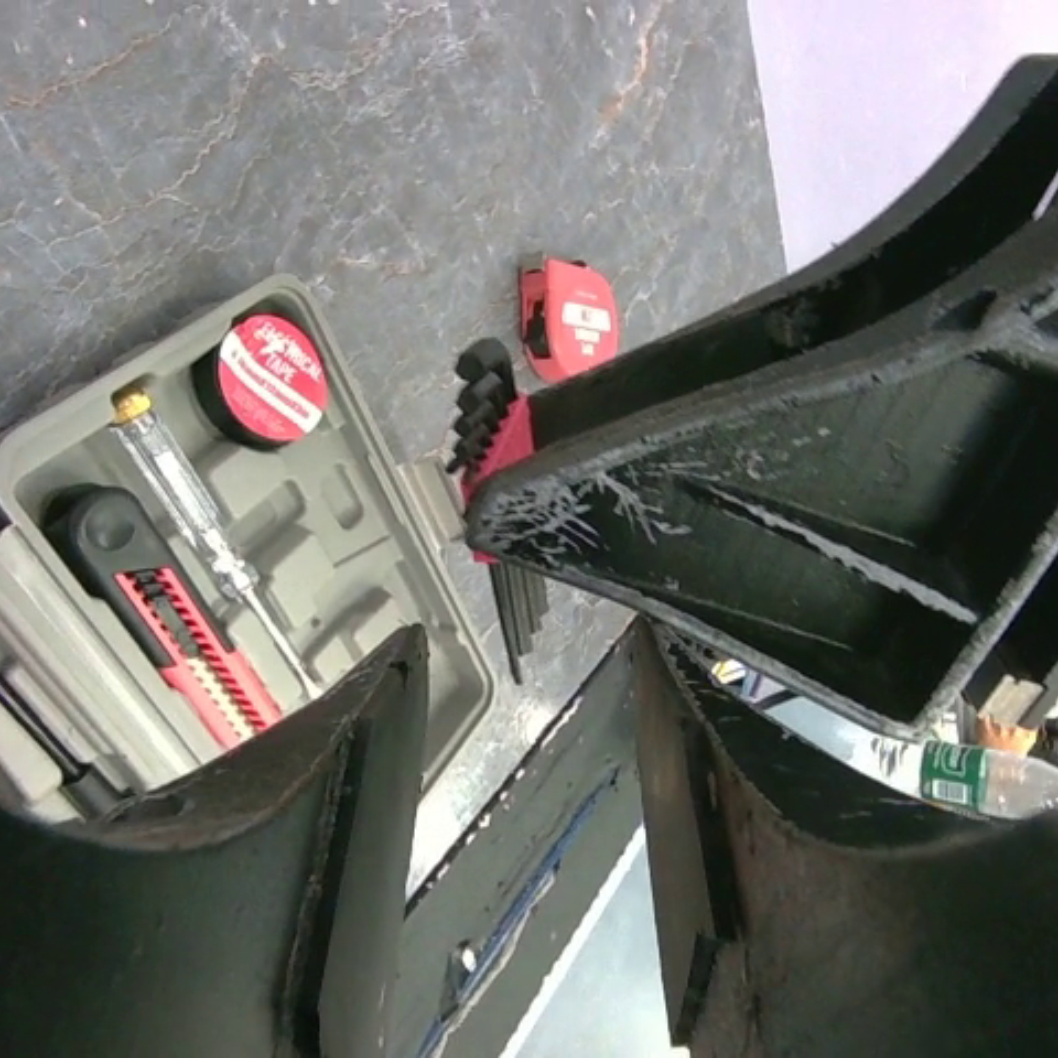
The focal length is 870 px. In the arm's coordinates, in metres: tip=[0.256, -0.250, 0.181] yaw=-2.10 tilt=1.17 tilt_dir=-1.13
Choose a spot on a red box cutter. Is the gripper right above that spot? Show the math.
Red box cutter: at (102, 530)
Where the gripper would land: (102, 602)
Error right in the picture ≈ 0.000 m
Error up in the picture ≈ 0.021 m
Picture right, in the arm's axes = (cos(yaw), sin(yaw)) = (cos(-2.10), sin(-2.10)) = (-0.505, -0.863)
Picture up, in the arm's axes = (-sin(yaw), cos(yaw)) = (0.863, -0.505)
Move = error right × picture right + error up × picture up = 0.000 × (-0.505, -0.863) + 0.021 × (0.863, -0.505) = (0.018, -0.011) m
Goal = tip + move = (0.256, -0.250) + (0.018, -0.011) = (0.274, -0.261) m
Length of the move = √(0.018² + (-0.011)²) = 0.021 m
Lined up (within 0.02 m)? 0.021 ≥ 0.02, so no
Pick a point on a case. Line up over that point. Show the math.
Case: at (342, 527)
Where the gripper would land: (102, 602)
Error right in the picture ≈ 0.095 m
Error up in the picture ≈ 0.021 m
Picture right, in the arm's axes = (cos(yaw), sin(yaw)) = (cos(-2.10), sin(-2.10)) = (-0.505, -0.863)
Picture up, in the arm's axes = (-sin(yaw), cos(yaw)) = (0.863, -0.505)
Move = error right × picture right + error up × picture up = 0.095 × (-0.505, -0.863) + 0.021 × (0.863, -0.505) = (-0.030, -0.093) m
Goal = tip + move = (0.256, -0.250) + (-0.030, -0.093) = (0.226, -0.343) m
Length of the move = √((-0.030)² + (-0.093)²) = 0.098 m
Lined up before moving (within 0.02 m)? 0.098 ≥ 0.02, so no
